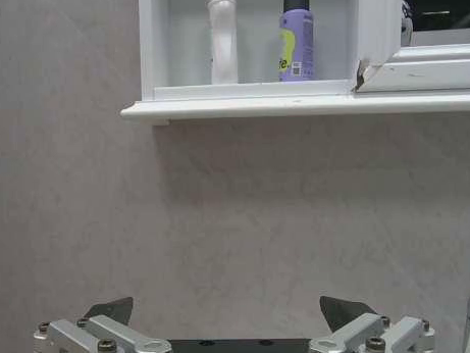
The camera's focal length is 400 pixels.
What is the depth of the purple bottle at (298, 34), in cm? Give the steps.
True size ~ 4.0 cm
Opposite edges: (280, 34), (312, 34)
Size in pixels = 312 - 280 = 32 px
Depth = focal length * true size / size in pixels = 400 * 4.0 / 32 = 50.0 cm
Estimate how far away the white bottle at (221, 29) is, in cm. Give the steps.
True size ~ 3.3 cm
Opposite edges: (211, 29), (235, 29)
Size in pixels = 235 - 211 = 24 px
Depth = focal length * true size / size in pixels = 400 * 3.3 / 24 = 55.0 cm
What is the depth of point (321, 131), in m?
0.586
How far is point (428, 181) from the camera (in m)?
0.569
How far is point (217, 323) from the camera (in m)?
0.658
